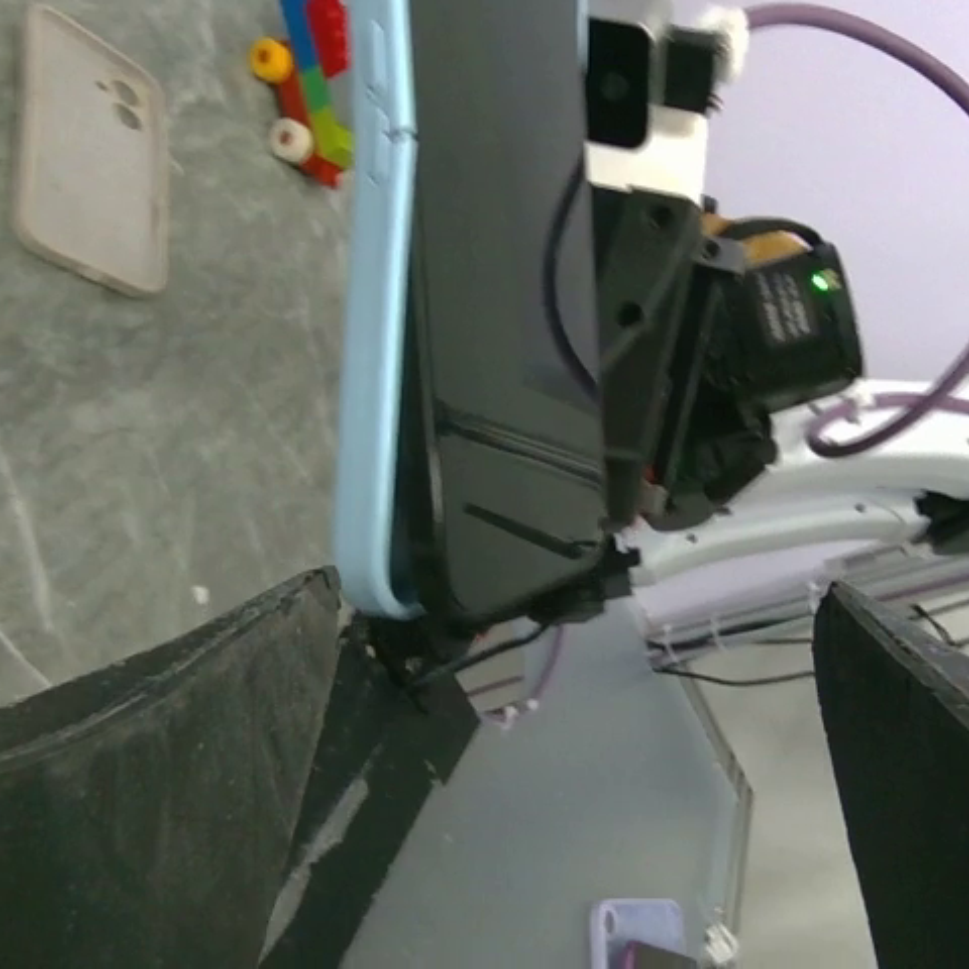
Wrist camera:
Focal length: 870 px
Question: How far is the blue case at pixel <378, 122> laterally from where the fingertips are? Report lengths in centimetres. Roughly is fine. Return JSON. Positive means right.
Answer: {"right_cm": -3}

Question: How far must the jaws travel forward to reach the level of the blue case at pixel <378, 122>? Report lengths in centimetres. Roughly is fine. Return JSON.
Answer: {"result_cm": 6}

